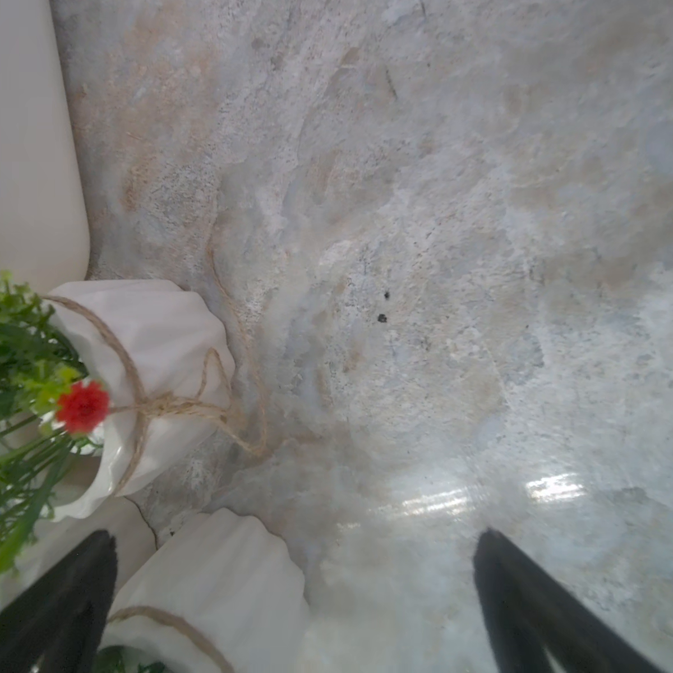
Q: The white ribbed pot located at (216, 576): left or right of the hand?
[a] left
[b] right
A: [a]
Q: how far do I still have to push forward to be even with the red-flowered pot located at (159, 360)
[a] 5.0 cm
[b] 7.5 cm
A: [b]
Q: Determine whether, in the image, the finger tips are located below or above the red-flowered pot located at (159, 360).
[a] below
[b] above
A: [a]
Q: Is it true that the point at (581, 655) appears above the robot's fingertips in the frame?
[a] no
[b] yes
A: [a]
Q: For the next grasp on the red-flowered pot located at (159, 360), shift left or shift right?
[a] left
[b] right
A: [a]
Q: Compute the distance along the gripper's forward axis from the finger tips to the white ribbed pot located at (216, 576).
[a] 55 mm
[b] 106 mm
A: [a]
